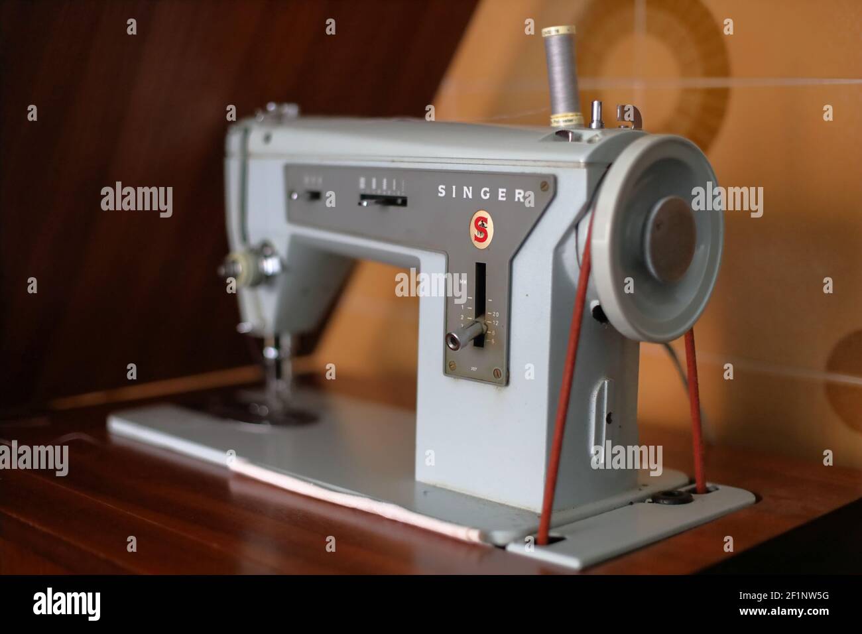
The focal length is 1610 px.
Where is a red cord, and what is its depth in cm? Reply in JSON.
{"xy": [565, 394], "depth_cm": 93.4}
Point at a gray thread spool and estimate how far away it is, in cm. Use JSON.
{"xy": [562, 76], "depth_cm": 99.7}
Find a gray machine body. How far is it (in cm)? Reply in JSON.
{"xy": [439, 241], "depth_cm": 101.4}
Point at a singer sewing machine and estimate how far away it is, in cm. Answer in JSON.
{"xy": [471, 325], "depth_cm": 98.9}
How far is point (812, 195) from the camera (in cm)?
110.8
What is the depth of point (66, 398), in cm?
129.6
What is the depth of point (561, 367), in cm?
96.4
